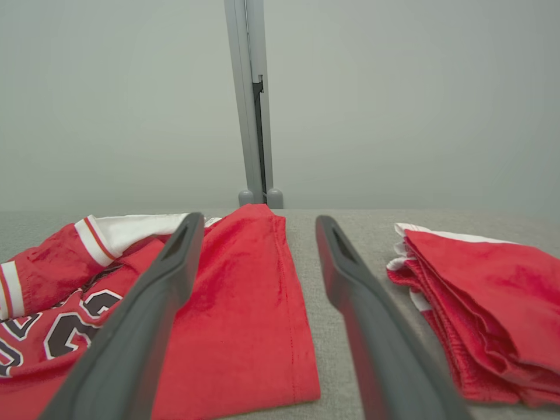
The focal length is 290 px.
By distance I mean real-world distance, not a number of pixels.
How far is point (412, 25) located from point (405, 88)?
4.06 inches

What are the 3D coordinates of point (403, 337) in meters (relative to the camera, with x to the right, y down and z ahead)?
(0.028, 0.029, 0.066)

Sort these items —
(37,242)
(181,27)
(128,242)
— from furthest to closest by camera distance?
1. (181,27)
2. (37,242)
3. (128,242)

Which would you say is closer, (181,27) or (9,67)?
(181,27)

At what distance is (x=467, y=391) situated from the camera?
17.2 centimetres

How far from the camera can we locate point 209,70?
54.8 cm

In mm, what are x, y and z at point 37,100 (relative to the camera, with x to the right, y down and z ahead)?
(-562, -256, 610)

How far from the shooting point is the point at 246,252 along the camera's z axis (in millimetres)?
268

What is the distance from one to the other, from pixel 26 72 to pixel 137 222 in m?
0.61

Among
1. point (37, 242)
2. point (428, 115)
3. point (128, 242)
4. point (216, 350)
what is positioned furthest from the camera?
point (428, 115)

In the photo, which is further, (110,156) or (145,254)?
(110,156)

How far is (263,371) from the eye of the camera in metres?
0.19

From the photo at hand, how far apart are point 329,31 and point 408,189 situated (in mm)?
368

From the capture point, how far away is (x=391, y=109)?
564mm

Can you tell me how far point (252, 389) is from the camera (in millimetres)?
183

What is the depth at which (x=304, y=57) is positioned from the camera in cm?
52.8

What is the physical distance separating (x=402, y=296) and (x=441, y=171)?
0.46 m

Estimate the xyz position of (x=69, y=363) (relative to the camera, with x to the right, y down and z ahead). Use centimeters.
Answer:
(-14.8, 10.8, 18.8)

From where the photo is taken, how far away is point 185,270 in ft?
0.27

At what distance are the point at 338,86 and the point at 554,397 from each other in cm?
52.1

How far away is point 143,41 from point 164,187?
1.062 ft

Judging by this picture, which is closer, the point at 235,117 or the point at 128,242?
the point at 128,242

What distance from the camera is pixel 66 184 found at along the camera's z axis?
731 millimetres
